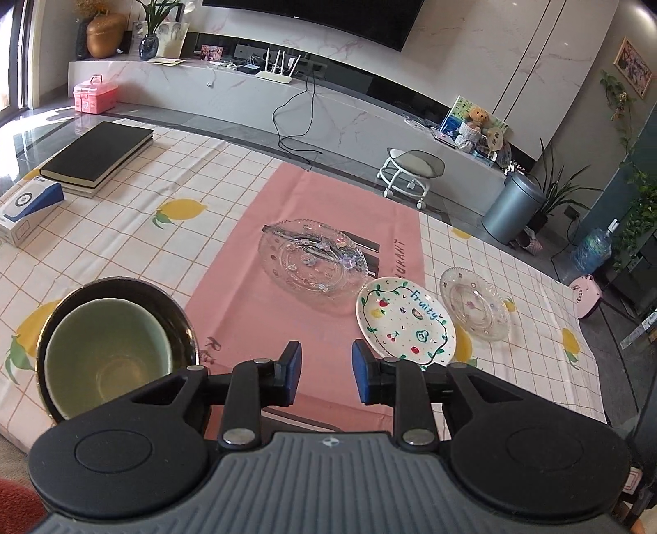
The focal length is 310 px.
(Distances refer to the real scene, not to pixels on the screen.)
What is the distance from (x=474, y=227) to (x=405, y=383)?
176.3 centimetres

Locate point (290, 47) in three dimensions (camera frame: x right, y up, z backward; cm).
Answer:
(-23.1, 133.3, -143.1)

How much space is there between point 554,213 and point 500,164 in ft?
2.477

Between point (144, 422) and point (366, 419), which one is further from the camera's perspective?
point (366, 419)

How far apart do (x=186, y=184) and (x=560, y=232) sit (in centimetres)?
266.3

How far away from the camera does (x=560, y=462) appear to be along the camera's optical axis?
0.040m

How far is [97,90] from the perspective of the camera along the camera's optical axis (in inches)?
46.34

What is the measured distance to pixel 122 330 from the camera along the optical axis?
0.184 m

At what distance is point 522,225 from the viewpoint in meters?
1.531

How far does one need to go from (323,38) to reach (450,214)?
1.260m

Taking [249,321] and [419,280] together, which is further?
[419,280]

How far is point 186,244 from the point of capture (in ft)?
1.197

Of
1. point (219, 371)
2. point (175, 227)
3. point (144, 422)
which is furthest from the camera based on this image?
point (175, 227)

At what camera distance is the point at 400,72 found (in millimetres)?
1469

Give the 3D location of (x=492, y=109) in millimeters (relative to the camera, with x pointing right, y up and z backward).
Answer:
(1010, 1029, -1509)

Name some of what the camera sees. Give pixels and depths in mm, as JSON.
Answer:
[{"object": "steel bowl", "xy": [122, 290], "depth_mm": 189}, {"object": "green bowl", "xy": [106, 357], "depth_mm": 180}]

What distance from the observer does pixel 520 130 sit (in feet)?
5.098

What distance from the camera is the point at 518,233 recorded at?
1576mm
